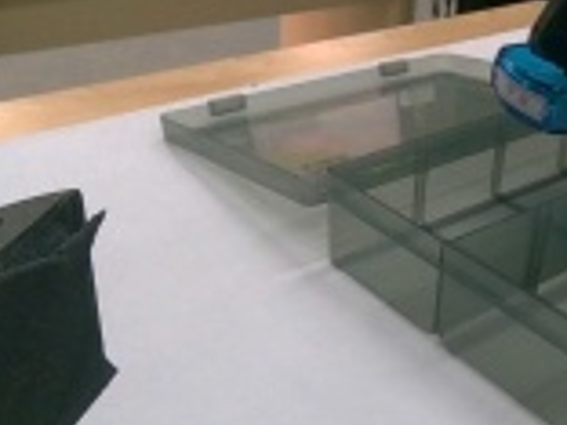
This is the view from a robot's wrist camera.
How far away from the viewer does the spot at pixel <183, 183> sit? Its depth is about 37.9 centimetres.
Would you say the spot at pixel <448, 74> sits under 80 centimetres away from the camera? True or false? true
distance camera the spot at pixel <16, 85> Depth: 163.8 centimetres.
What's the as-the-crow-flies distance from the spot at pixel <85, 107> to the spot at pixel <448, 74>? That's roughly 22.2 centimetres.
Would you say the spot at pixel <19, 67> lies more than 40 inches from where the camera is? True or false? true
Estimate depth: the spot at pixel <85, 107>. Approximately 48.6 centimetres.
